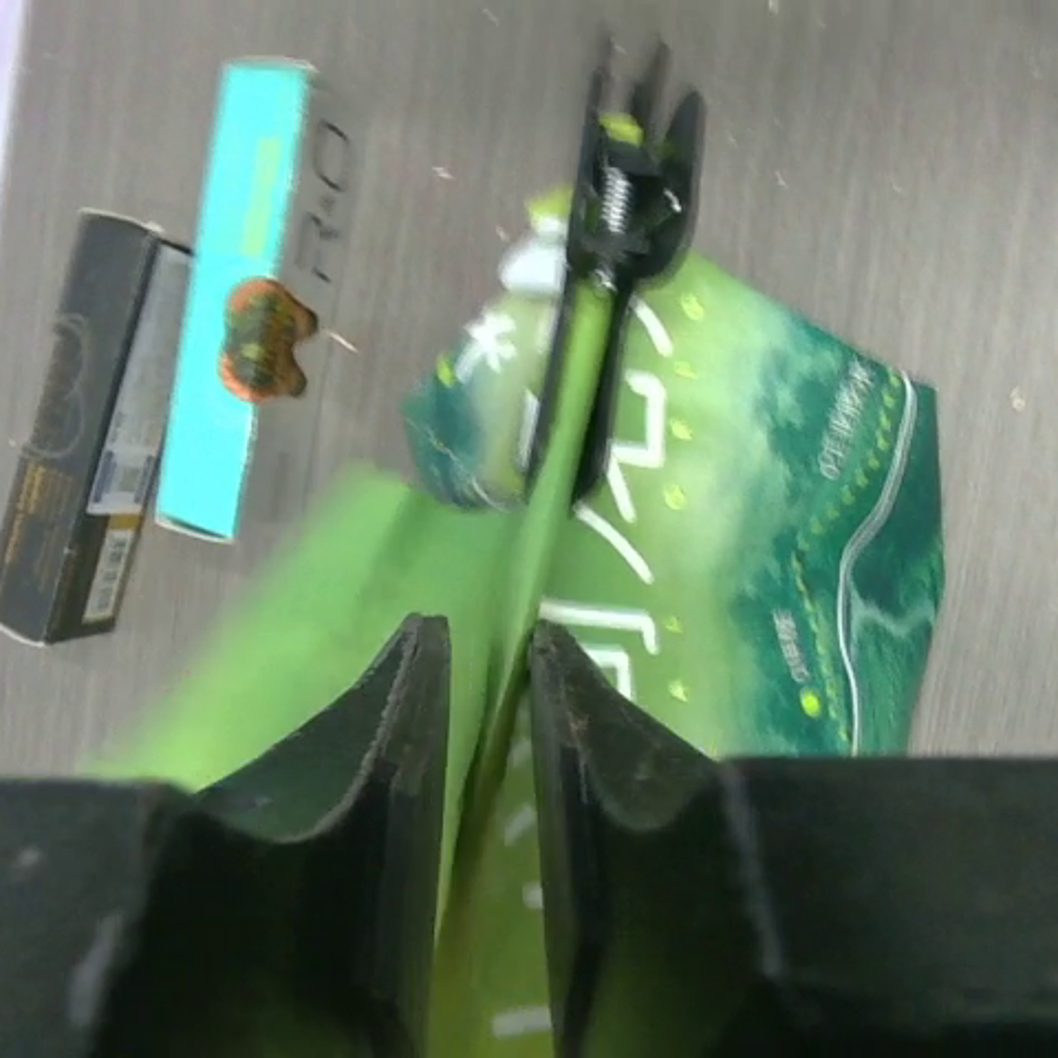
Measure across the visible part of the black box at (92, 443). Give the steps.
Physical span: about 18.3 cm
Edge pixels: (42, 643), (147, 228)
Span in pixels = sqrt((147 - 42)^2 + (643 - 228)^2) = 428 px
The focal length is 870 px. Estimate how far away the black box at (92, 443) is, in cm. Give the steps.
Depth = focal length * physical span / span in pixels = 870 * 18.3 / 428 = 37.2 cm
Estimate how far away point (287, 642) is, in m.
0.180
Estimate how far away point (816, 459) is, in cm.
19.0
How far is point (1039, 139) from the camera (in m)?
0.282
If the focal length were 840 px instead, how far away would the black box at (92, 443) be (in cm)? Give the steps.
Depth = focal length * physical span / span in pixels = 840 * 18.3 / 428 = 35.9 cm
